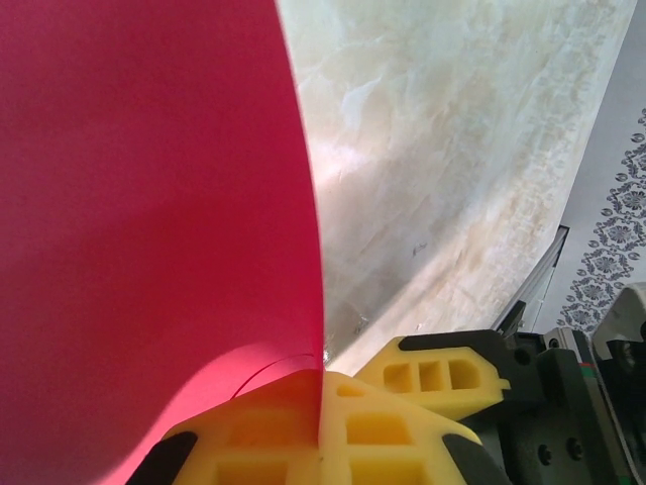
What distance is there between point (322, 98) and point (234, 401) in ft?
0.29

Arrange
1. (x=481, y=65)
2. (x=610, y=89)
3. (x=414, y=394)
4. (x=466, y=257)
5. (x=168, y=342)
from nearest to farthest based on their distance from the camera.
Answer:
(x=168, y=342) < (x=414, y=394) < (x=481, y=65) < (x=466, y=257) < (x=610, y=89)

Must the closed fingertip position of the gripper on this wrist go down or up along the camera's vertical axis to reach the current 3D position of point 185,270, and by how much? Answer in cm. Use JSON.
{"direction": "up", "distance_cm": 2.8}

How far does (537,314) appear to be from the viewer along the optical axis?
78.1cm

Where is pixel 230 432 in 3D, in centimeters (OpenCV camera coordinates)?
(-1.4, 3.1, 6.5)

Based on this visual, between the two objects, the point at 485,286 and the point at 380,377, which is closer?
the point at 380,377

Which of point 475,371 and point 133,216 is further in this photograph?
point 475,371

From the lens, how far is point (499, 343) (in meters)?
0.14

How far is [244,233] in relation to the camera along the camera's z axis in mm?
105

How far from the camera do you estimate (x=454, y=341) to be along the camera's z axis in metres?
0.14

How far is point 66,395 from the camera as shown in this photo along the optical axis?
0.275 ft

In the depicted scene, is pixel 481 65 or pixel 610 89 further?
pixel 610 89

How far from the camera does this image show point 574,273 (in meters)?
0.70

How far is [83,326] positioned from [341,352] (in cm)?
12.9

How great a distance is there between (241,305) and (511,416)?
0.320ft

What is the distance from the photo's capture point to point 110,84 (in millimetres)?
69

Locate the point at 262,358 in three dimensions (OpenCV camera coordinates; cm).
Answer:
(-1.7, 3.6, 12.6)

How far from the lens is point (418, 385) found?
0.13m

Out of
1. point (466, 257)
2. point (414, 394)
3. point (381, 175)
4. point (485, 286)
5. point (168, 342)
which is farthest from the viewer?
point (485, 286)

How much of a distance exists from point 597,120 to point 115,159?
2.268 feet

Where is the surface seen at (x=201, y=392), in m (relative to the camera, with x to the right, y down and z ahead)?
(-0.032, 0.041, 0.111)

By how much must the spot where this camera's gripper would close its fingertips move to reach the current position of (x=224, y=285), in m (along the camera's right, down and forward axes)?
(-0.025, -0.024, 0.011)

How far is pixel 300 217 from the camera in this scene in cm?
12.0

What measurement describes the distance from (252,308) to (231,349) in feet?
0.04

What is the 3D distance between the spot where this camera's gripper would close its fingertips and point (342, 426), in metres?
0.03

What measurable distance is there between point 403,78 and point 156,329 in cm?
12.0

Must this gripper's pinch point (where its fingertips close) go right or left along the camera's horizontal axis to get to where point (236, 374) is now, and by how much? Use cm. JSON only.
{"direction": "left", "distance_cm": 2.5}
